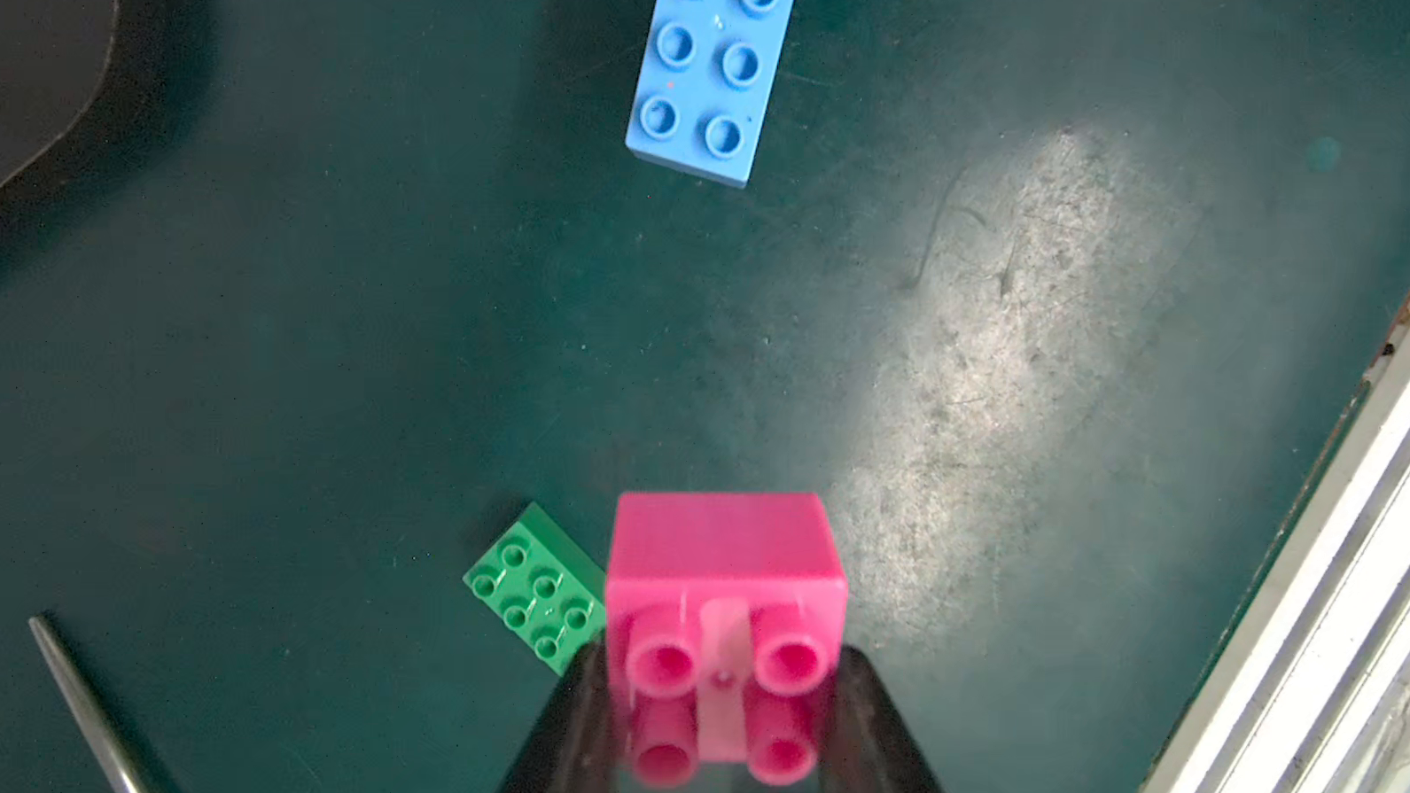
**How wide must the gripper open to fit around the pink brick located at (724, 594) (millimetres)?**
The breadth of the pink brick located at (724, 594) is about 31 mm.

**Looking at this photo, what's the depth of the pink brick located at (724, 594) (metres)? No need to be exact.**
The pink brick located at (724, 594) is at a depth of 0.08 m.

